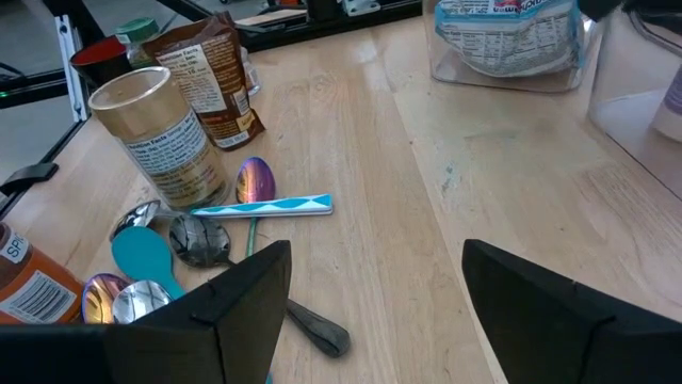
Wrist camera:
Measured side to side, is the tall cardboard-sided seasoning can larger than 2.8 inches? no
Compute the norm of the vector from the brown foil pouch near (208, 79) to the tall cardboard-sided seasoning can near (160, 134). 3.7 inches
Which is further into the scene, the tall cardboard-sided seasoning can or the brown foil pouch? the brown foil pouch
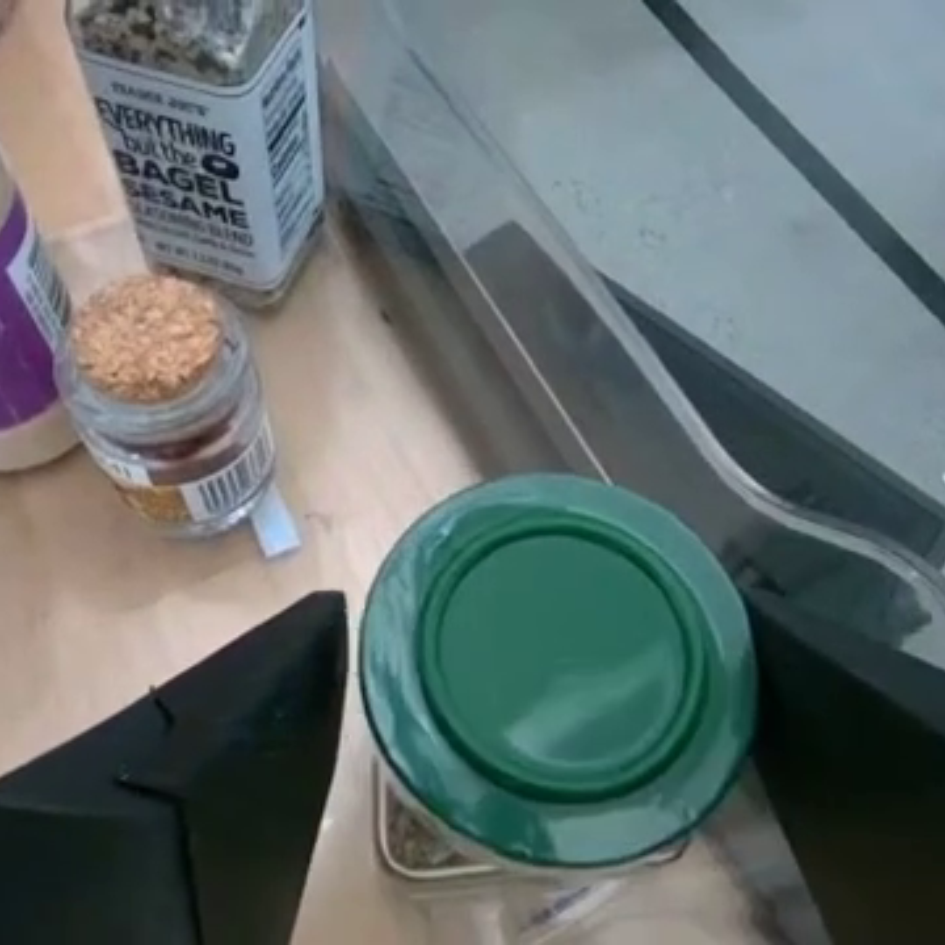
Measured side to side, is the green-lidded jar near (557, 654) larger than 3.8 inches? no
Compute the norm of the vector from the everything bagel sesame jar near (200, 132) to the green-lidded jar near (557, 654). 6.1 inches
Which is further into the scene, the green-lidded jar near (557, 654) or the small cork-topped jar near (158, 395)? the small cork-topped jar
